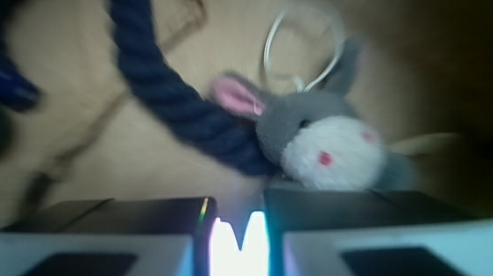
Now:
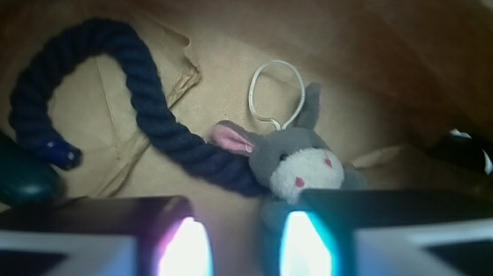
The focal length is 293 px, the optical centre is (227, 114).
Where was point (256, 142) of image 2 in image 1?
[269, 102]
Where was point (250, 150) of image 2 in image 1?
[259, 112]
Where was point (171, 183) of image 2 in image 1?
[154, 148]
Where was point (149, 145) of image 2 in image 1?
[128, 93]
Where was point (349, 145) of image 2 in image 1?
[385, 127]
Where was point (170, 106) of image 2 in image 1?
[159, 43]
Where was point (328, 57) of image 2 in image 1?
[375, 9]
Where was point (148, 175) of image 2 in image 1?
[126, 134]
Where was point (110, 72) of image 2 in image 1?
out of view
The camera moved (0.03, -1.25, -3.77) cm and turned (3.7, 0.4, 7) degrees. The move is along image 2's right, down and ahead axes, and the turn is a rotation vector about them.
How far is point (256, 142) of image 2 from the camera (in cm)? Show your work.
Match in image 1: (269, 102)
Lens distortion: small
Corrected for the turn = (269, 102) rotated by (-3.7, -0.4, -7) degrees = (266, 116)
Parallax in y = 116 - 142 = -26 px
Pixels from centre = 116 - 114 = 2 px
Depth = (focal length * move down - pixels from centre * move ahead) / parallax = (293 * (-1.25) - 2 * (-3.77)) / (-26) = (-366.25 - (-7.54)) / (-26) = -358.71 / (-26) = 13.8 cm
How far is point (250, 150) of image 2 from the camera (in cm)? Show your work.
Match in image 1: (259, 112)
Lens distortion: small
Corrected for the turn = (259, 112) rotated by (-3.7, -0.4, -7) degrees = (258, 127)
Parallax in y = 127 - 150 = -23 px
Pixels from centre = 127 - 114 = 13 px
Depth = (focal length * move down - pixels from centre * move ahead) / parallax = (293 * (-1.25) - 13 * (-3.77)) / (-23) = (-366.25 - (-49.01)) / (-23) = -317.24 / (-23) = 13.8 cm
